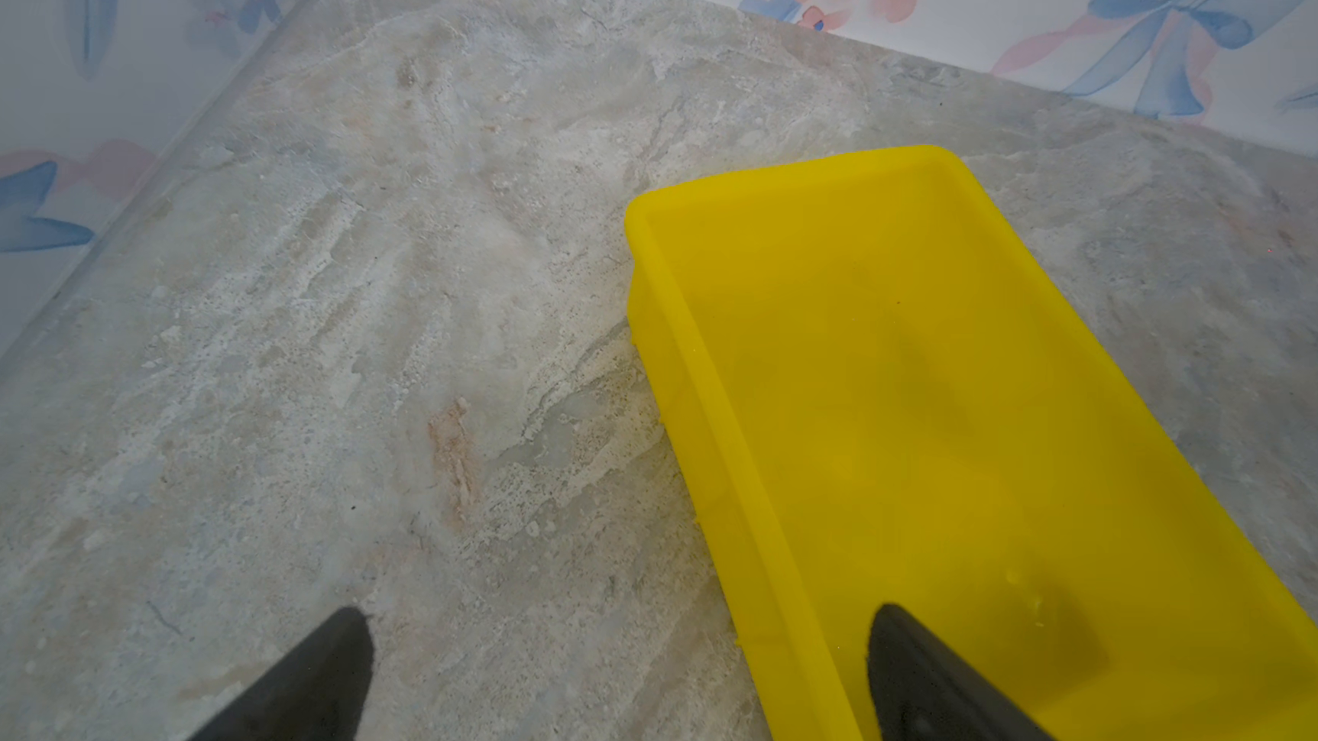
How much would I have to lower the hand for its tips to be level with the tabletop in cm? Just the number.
13.7
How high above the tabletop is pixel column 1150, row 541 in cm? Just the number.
5.5
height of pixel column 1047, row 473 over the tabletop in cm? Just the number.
3.3
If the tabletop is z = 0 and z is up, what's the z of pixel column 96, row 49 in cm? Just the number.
2.0
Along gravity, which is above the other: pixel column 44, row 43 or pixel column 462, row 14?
pixel column 44, row 43
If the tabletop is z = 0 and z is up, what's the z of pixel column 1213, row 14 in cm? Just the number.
6.1
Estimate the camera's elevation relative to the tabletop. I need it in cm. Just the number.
24.3
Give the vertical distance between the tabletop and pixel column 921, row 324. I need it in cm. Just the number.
1.5
